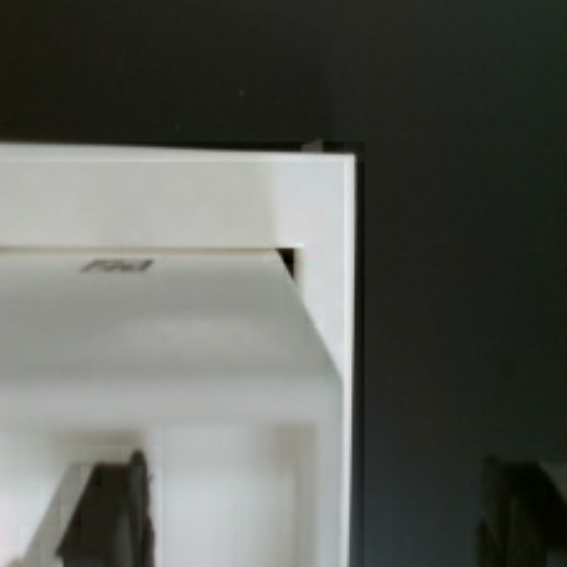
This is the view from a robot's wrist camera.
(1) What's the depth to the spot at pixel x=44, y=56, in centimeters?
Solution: 16.5 cm from the camera.
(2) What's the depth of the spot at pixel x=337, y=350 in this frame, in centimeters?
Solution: About 15.8 cm from the camera.
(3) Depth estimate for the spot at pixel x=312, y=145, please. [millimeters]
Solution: Maybe 180 mm.
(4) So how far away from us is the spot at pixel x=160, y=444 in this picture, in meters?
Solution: Looks like 0.092 m.
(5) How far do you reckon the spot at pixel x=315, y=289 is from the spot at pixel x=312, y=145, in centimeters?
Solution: The distance is about 4.4 cm.
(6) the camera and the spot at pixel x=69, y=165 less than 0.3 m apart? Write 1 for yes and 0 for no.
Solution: 1
